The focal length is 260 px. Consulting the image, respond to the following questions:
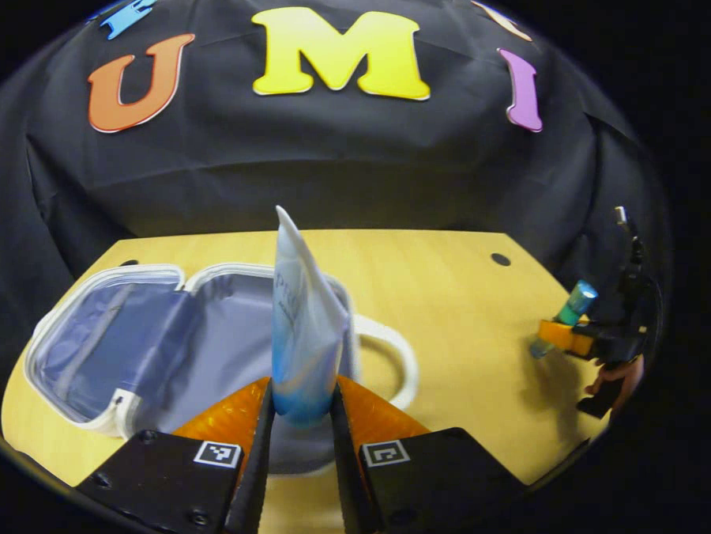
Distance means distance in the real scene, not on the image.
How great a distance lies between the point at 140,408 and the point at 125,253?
0.48 metres

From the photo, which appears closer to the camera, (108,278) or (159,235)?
(108,278)

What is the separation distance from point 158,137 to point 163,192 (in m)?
0.15

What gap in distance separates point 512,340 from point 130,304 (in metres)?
0.58

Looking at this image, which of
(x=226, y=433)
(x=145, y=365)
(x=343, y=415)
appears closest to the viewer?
(x=226, y=433)

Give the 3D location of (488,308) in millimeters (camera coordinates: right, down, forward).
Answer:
(241, 81, 398)

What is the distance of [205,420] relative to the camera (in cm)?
7.1

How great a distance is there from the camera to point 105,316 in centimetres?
20.5

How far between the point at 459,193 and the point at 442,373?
18.04 inches

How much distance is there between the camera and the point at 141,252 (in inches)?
16.03

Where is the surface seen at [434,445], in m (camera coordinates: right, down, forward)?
(0.031, 0.067, 0.061)

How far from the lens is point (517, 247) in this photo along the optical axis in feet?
1.96

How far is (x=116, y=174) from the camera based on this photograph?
33.5 centimetres

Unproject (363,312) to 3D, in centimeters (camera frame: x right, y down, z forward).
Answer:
(1.4, 7.7, 37.2)

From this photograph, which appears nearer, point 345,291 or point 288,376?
point 288,376

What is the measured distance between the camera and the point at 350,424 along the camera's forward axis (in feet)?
0.27

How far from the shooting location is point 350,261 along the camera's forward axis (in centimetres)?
47.5

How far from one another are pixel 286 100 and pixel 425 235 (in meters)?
0.45

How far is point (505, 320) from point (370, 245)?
318mm

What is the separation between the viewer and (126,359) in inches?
6.51

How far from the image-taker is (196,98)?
0.999 feet

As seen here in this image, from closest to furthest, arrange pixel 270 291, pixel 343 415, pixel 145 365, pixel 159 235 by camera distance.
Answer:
1. pixel 343 415
2. pixel 145 365
3. pixel 270 291
4. pixel 159 235

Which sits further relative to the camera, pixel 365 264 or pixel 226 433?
pixel 365 264
